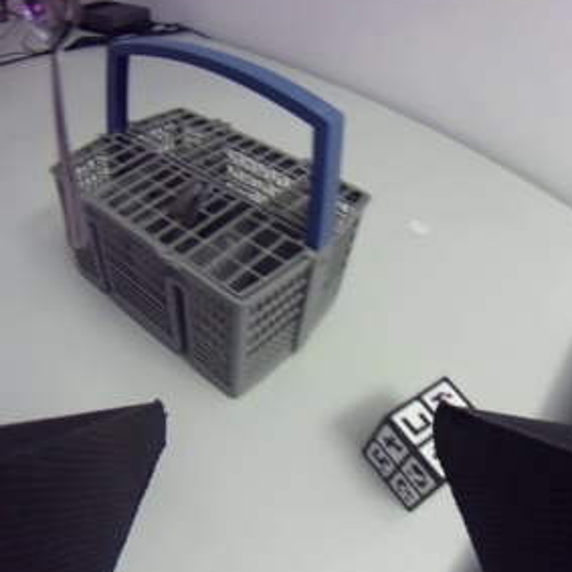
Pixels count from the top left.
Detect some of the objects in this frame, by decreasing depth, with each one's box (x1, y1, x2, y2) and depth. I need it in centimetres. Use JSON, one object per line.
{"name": "gray cutlery basket", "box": [73, 38, 368, 396], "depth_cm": 27.8}
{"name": "black and white cube", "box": [364, 378, 471, 511], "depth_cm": 27.8}

